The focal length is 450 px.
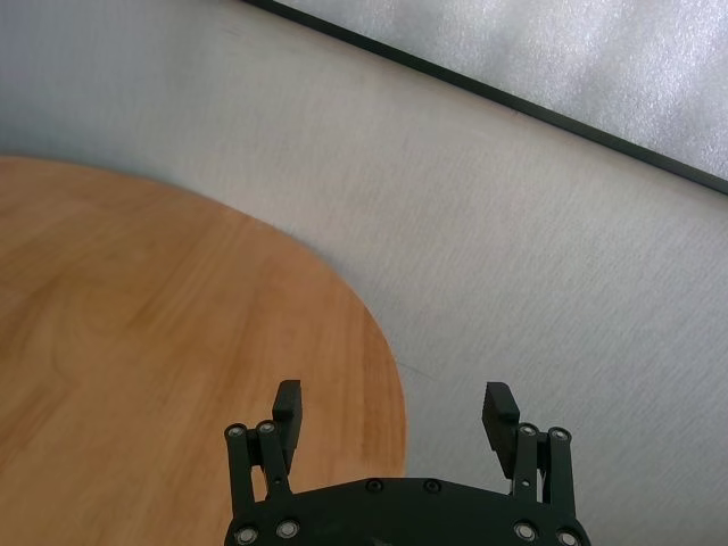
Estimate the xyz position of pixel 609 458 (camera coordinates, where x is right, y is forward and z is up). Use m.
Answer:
(0.334, 0.606, -0.250)

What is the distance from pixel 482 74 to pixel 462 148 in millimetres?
80

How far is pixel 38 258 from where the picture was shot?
0.38 metres

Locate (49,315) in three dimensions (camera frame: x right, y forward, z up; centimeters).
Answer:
(-23.7, 33.5, -3.0)

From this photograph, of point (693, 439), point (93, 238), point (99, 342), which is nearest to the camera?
point (99, 342)

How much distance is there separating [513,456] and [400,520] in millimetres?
51

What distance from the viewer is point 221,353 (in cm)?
36.2

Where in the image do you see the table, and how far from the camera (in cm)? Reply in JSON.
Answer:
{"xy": [171, 364], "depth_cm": 33.4}

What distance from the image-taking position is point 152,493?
250mm

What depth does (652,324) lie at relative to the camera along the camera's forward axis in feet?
1.70

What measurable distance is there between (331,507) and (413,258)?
469 mm

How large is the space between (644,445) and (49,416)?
2.152ft

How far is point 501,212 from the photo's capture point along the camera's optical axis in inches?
20.18

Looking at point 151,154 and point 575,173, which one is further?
point 151,154

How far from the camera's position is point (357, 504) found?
107 millimetres

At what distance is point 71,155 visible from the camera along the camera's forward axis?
2.081ft

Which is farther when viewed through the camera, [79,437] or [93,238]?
[93,238]

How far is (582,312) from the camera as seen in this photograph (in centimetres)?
53.5
